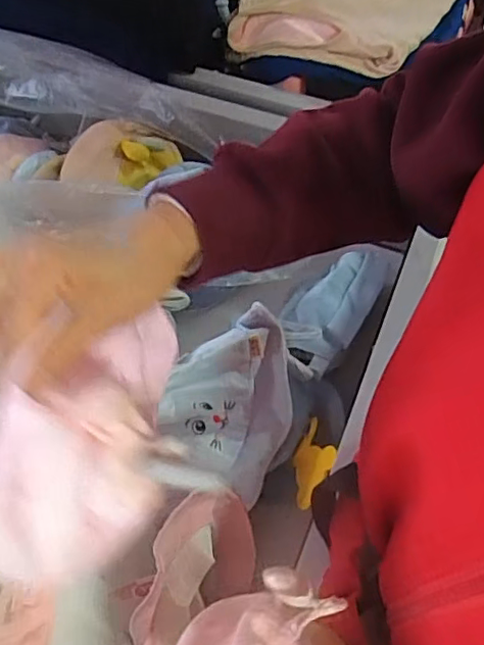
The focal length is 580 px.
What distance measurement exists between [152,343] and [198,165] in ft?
1.227

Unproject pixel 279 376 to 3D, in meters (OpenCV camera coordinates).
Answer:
(0.036, 0.051, 0.561)

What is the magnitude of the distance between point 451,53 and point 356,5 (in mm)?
527

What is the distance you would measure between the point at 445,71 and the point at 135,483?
0.292 m

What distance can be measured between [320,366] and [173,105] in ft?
1.251

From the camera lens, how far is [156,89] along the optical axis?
0.729m

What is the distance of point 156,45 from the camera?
0.799 meters

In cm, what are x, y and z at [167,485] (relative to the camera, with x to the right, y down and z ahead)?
(-3.8, 8.4, 30.8)

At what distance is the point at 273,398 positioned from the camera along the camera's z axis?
57.9 cm

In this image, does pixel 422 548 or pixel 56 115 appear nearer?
pixel 422 548

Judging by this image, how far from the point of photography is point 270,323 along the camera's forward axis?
550mm

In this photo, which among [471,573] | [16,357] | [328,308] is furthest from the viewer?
[328,308]

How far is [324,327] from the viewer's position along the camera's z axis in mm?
614

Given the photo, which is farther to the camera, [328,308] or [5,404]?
[328,308]

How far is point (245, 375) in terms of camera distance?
21.78 inches

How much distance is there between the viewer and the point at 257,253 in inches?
14.25

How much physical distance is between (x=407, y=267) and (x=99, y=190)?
30.9 cm

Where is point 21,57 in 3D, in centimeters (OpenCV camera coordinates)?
(-27.7, -33.4, 72.7)

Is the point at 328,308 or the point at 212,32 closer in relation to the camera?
the point at 328,308

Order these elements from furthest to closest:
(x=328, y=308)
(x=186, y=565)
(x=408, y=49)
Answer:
(x=408, y=49) > (x=328, y=308) > (x=186, y=565)

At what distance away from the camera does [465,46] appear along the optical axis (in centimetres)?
33.3

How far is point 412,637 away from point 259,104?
647 mm

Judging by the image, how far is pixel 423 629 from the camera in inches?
10.15
